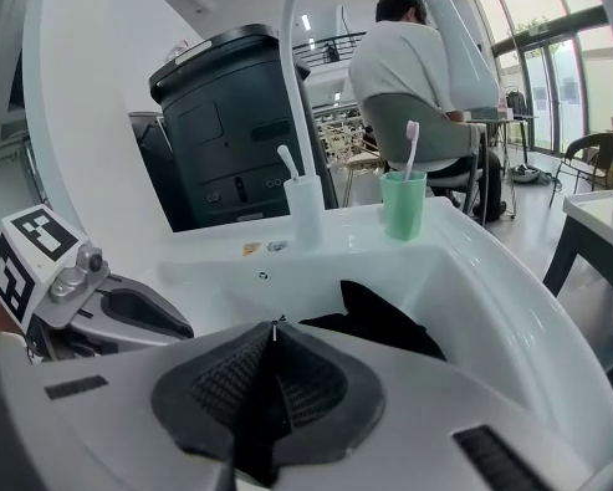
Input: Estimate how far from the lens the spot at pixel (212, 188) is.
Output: 0.579 m.
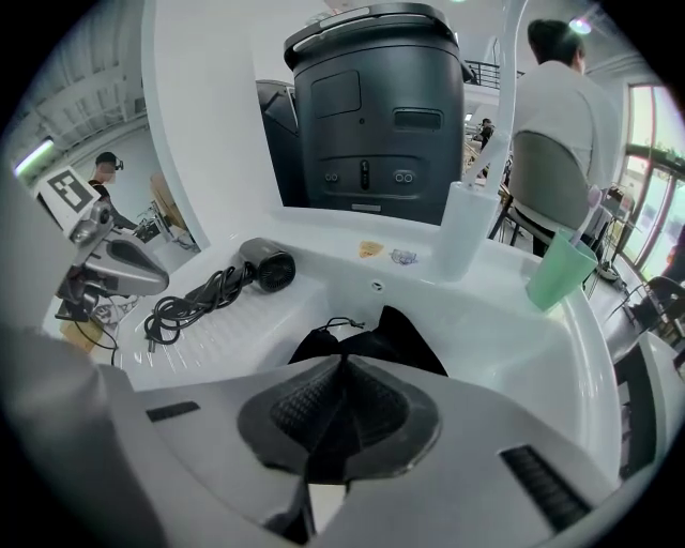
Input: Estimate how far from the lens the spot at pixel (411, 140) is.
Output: 0.329 m.
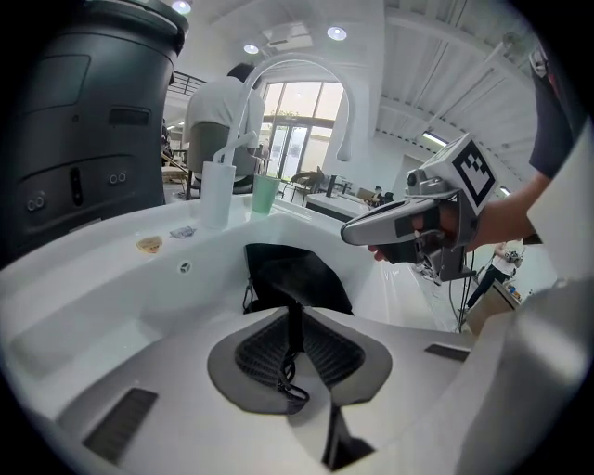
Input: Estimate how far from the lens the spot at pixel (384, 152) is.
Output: 3.421 m.
